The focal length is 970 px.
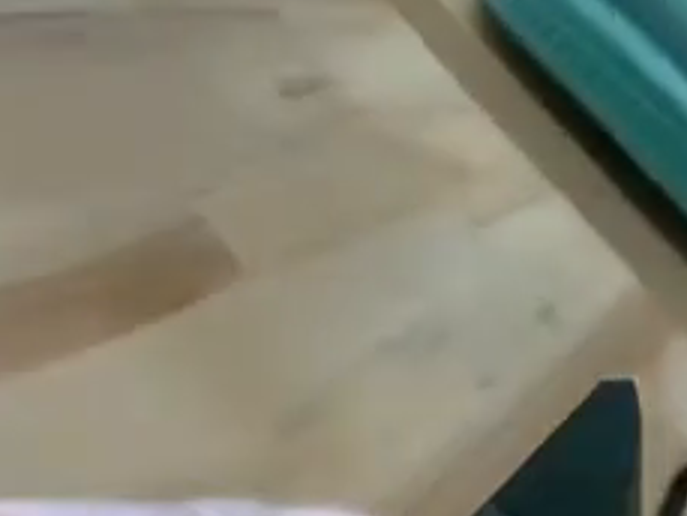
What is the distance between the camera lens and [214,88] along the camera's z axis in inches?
17.40

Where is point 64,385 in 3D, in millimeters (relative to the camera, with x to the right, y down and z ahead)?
(-76, 36, 303)

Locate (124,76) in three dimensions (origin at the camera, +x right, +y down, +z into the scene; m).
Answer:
(-0.082, -0.071, 0.411)

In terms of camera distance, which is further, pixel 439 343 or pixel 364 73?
pixel 364 73

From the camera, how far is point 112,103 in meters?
0.397

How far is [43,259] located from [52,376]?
0.144 ft

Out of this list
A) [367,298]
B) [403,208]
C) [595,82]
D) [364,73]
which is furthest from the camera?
[364,73]

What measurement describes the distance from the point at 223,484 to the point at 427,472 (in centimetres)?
8.5

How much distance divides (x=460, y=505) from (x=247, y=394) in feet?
0.293

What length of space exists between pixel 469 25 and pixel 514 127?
0.029 m

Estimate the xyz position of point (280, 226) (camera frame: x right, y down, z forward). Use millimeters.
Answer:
(-23, -13, 406)

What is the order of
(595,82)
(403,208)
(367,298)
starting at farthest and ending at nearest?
(403,208), (367,298), (595,82)

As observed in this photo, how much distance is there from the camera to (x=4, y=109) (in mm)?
362

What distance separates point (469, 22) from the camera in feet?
0.807

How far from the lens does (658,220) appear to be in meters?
0.229

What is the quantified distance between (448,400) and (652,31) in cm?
20.1

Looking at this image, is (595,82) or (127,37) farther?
(127,37)

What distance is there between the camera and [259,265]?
384 millimetres

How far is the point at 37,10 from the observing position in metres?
0.408

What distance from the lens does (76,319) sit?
1.050ft

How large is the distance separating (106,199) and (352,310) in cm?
10.0

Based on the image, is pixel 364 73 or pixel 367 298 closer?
pixel 367 298

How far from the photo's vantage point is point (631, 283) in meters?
0.564
